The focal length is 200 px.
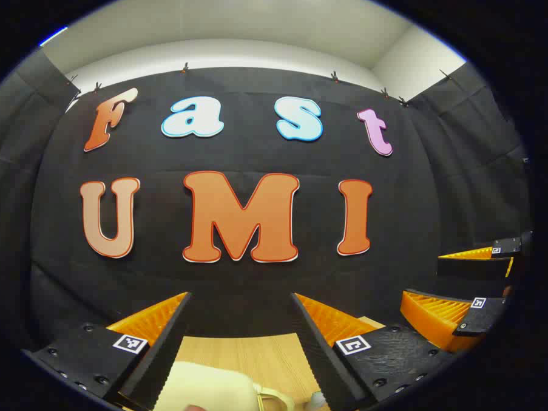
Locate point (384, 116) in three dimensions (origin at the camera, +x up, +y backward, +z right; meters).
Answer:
(0.555, -0.836, 0.642)

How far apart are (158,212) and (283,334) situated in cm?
71.4

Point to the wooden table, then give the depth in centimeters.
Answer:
[249, 353], 47.6 centimeters

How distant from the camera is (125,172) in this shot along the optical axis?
0.534 meters

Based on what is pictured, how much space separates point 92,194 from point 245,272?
26.50 inches

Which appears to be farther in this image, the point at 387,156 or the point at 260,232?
the point at 387,156

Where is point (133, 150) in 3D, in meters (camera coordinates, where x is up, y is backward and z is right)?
(0.242, -0.552, -0.516)

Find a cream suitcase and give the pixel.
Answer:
(213, 390)

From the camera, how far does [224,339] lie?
0.560 m

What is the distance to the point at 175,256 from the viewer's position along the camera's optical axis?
548 mm

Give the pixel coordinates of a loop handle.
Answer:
[275, 405]

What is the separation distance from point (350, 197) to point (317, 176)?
0.160 meters

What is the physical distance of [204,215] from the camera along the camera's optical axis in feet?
1.904

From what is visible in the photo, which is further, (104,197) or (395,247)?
(395,247)

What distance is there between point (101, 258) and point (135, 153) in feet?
1.586

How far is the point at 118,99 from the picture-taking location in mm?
557

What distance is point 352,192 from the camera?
701 mm

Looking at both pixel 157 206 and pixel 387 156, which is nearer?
pixel 157 206

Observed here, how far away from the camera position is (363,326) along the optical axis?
81 millimetres

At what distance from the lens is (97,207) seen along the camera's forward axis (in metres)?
0.486

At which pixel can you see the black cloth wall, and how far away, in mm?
(243, 274), 598 mm
